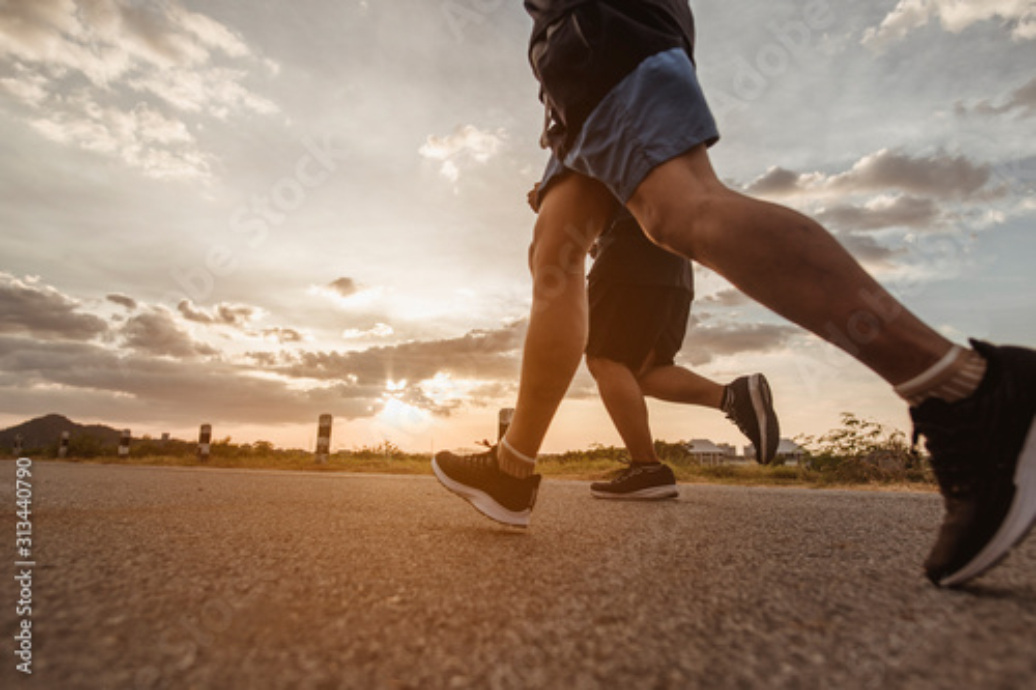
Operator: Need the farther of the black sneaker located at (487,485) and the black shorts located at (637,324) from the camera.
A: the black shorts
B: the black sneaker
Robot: A
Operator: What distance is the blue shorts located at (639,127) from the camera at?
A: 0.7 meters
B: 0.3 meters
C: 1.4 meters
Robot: C
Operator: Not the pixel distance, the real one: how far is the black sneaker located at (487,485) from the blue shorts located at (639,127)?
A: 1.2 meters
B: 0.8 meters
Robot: B
